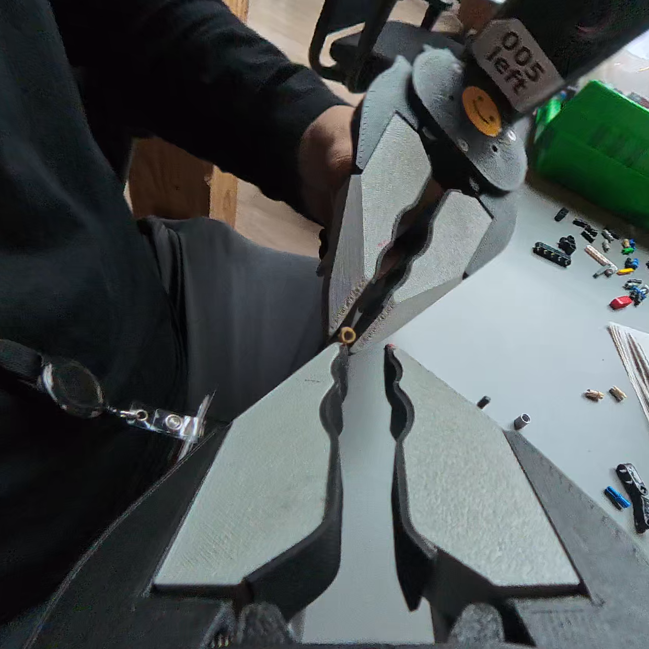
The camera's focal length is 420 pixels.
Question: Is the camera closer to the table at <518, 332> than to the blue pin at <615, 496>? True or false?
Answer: False

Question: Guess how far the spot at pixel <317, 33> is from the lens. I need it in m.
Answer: Roughly 1.344 m

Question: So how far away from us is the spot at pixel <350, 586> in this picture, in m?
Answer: Roughly 0.177 m

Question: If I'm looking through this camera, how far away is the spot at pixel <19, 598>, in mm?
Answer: Roughly 214 mm

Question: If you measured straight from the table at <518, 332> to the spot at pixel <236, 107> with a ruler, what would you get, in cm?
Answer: Roughly 25.6 cm

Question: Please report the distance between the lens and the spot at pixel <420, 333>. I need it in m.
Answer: Roughly 0.297 m

